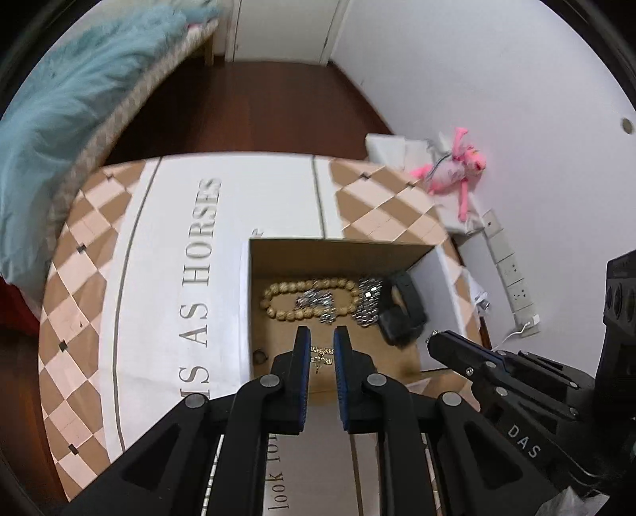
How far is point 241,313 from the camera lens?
0.150m

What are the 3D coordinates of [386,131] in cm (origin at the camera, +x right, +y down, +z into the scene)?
(37.7, -78.2, 117.9)

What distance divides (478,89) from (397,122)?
0.562 meters

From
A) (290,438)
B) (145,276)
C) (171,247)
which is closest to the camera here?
(290,438)

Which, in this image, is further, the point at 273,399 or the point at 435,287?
the point at 435,287

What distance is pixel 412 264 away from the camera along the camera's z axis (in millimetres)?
251

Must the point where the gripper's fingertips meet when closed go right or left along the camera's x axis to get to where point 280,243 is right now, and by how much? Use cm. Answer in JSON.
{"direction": "left", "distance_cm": 3.0}

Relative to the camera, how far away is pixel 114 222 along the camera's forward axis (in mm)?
218

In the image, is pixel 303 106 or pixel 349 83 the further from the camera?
pixel 349 83

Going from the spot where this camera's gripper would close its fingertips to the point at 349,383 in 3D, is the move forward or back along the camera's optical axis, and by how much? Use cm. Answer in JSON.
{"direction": "back", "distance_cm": 5.1}

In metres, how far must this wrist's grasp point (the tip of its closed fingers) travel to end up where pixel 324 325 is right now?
0.103

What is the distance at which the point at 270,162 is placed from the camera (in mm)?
312

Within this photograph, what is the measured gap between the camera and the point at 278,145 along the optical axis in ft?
3.273

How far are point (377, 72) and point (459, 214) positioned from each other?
1.101 meters

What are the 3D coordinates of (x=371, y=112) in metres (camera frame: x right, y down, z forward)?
(0.326, -0.995, 1.281)

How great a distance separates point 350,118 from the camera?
1264mm

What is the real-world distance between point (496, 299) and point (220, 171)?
0.880 m

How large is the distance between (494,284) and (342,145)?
3.081ft

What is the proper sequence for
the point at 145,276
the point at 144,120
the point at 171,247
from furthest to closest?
the point at 144,120 → the point at 171,247 → the point at 145,276

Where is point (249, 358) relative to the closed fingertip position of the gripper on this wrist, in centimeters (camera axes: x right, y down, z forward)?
(-4.3, 2.0, 0.8)

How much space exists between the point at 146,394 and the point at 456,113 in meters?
1.144

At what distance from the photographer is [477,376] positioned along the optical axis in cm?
10.6

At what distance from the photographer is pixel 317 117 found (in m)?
1.183

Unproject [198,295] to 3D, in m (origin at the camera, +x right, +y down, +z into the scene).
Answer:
(-0.117, 0.025, 0.215)

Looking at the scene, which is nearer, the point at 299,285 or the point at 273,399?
the point at 273,399

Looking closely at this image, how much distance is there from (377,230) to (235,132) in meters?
1.024

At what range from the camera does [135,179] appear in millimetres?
249
